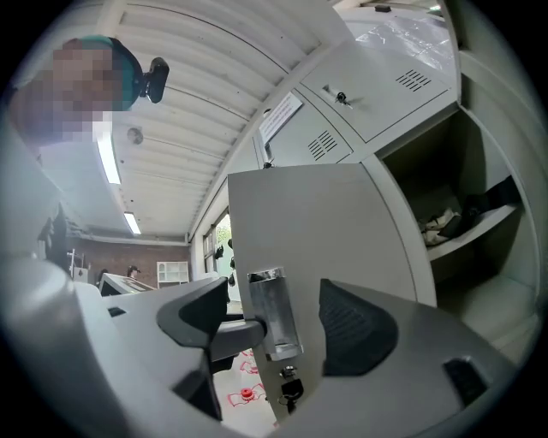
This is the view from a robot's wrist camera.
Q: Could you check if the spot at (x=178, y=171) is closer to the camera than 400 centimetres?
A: Yes.
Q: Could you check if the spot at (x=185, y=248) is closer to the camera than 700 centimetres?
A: Yes.
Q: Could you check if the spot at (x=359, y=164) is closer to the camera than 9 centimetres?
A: No.
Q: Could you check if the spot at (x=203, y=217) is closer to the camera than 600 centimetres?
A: Yes.
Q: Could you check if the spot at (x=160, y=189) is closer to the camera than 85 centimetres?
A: No.
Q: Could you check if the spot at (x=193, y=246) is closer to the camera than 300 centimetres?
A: No.
